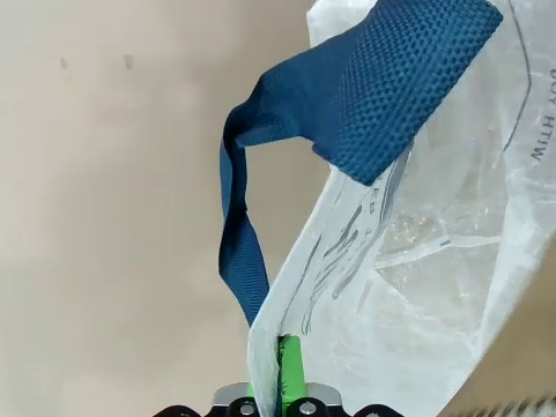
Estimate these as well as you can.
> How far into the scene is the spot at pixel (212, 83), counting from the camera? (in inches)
12.8 inches
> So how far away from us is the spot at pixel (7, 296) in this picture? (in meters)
0.354 meters
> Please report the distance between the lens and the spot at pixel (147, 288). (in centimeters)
36.4 centimeters
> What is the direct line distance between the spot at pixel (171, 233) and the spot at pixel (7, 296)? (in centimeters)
19.2 centimeters
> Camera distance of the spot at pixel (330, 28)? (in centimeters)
31.8 centimeters
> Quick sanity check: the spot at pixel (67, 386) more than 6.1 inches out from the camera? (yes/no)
yes
